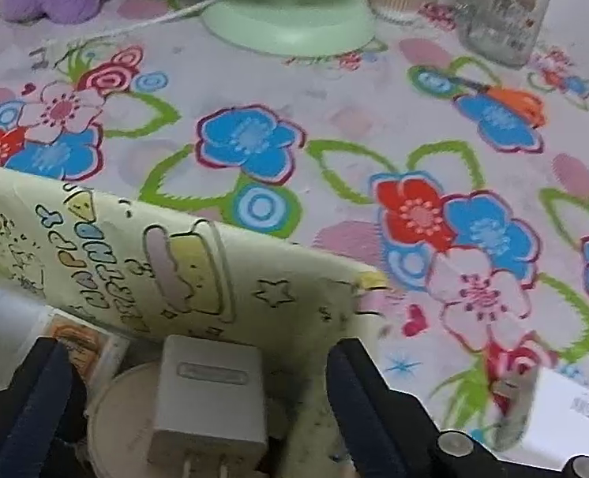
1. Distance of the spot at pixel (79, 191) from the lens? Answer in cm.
15.4 centimeters
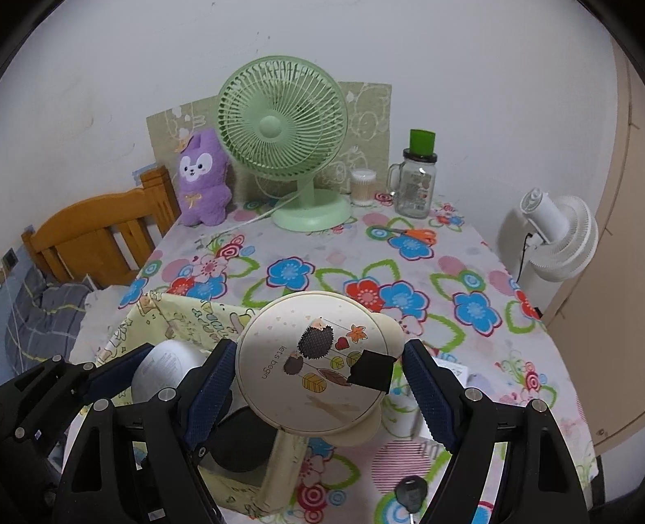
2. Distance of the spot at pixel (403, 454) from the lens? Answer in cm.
17.6 centimeters
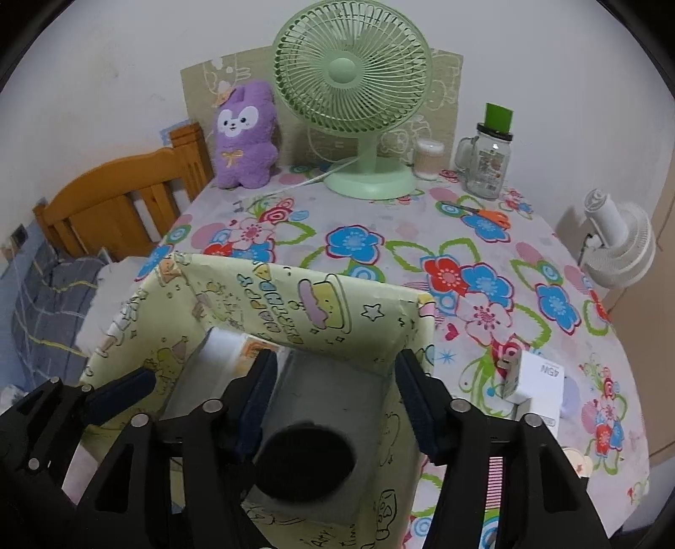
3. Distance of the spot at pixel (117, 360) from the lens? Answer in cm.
12.4 centimeters
